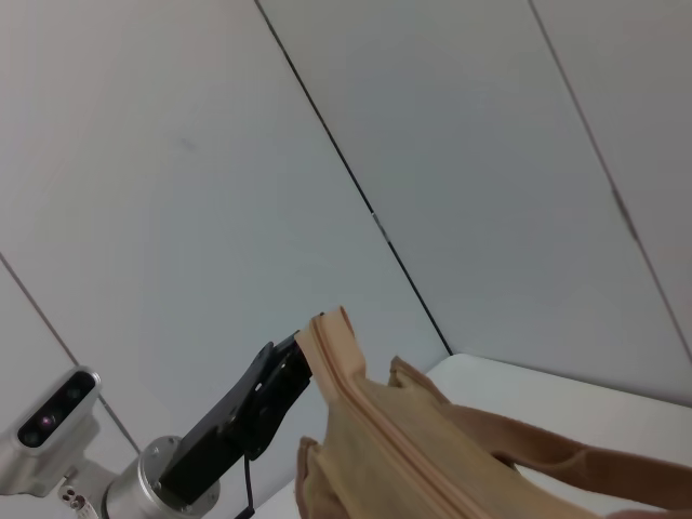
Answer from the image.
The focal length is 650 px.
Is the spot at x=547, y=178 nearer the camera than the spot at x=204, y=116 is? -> yes
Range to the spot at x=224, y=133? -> around 79.9 cm
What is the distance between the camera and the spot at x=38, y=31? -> around 71.6 cm
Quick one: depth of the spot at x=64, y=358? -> around 73.1 cm
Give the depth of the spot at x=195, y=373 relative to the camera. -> around 78.8 cm
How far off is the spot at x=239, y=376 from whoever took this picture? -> around 80.8 cm
